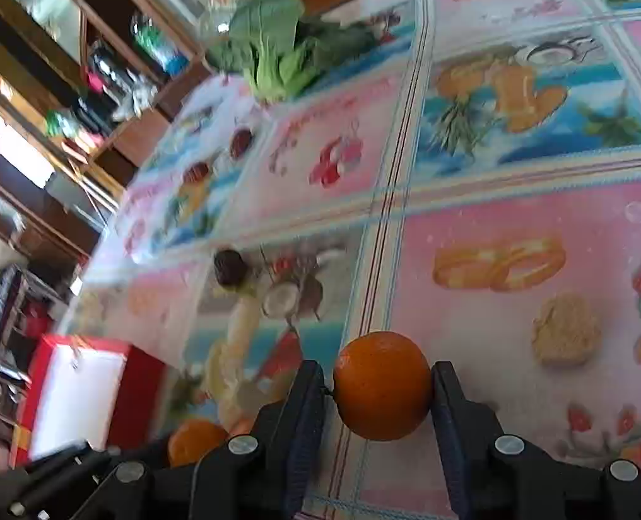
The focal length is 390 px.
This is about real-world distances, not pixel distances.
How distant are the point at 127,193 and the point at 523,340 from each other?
0.539m

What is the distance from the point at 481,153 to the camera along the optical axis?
17.4 cm

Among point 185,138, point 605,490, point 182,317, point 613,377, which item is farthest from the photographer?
point 185,138

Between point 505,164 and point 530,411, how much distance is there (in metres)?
0.112

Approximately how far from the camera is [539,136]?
6.21 inches

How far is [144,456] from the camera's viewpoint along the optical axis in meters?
0.151

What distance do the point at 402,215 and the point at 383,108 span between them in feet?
0.342

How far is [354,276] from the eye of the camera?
0.591 feet

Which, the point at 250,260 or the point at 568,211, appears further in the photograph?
the point at 250,260

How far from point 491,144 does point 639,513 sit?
0.562 ft

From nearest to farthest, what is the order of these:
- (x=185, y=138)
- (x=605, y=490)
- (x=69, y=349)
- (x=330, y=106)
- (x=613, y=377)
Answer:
1. (x=605, y=490)
2. (x=613, y=377)
3. (x=330, y=106)
4. (x=69, y=349)
5. (x=185, y=138)

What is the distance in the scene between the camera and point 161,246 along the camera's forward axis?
1.135 ft

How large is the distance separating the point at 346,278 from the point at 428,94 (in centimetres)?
13.6

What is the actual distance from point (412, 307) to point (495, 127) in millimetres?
105

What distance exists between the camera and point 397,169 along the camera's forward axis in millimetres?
203

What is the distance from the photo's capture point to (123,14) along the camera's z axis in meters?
1.220

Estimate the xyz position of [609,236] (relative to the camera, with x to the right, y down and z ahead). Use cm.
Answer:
(10.5, -1.0, 11.4)

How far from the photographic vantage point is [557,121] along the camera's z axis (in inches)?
6.12

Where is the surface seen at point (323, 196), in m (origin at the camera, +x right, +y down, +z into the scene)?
(0.002, -0.038, 0.229)

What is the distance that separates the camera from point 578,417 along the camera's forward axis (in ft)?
0.304

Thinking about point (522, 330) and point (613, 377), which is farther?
point (522, 330)

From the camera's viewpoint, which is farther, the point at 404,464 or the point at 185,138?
the point at 185,138

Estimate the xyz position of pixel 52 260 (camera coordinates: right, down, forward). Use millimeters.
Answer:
(-2869, -22, 3407)
